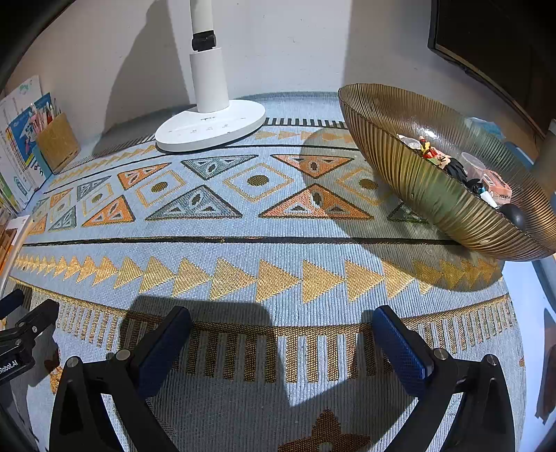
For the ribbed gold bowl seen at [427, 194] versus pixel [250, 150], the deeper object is pixel [250, 150].
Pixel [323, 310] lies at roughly four inches from the camera.
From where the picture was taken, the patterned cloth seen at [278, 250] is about five inches away.
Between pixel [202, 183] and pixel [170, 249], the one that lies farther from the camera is pixel [202, 183].
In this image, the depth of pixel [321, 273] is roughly five inches.
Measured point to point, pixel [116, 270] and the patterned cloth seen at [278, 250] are five inches apart.
